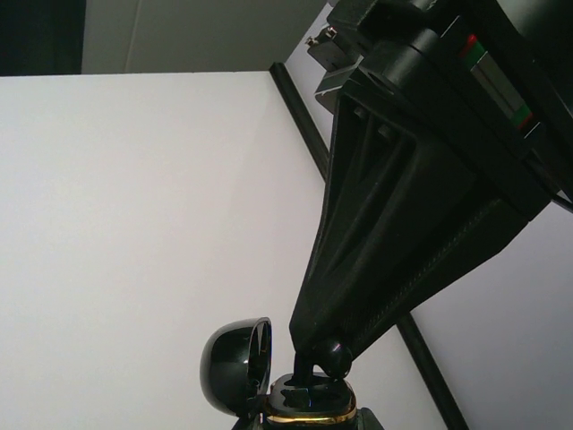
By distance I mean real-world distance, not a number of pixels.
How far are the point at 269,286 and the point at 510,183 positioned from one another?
0.632 metres

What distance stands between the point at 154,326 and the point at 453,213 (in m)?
0.571

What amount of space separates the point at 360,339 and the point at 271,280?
0.609m

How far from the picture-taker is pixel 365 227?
0.109 metres

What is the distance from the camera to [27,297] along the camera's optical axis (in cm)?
53.9

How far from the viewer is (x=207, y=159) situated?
2.475ft

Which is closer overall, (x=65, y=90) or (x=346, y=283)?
(x=346, y=283)

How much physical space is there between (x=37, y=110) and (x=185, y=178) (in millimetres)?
250

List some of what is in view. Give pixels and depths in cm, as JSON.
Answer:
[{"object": "black glossy case", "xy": [312, 410], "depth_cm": 9.9}, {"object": "small dark earbud", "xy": [336, 353], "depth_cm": 11.1}]

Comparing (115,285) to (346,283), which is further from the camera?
(115,285)

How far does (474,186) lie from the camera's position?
0.104 metres

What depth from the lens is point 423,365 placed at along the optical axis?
777mm

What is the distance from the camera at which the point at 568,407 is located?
58.5cm

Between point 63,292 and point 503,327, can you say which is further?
point 503,327

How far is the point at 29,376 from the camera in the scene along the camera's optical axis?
0.506m

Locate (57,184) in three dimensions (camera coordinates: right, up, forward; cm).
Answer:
(-34.7, 4.7, 61.3)

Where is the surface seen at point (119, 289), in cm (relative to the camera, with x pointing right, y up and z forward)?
(-24.7, -11.1, 59.3)

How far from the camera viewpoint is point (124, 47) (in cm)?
184.4
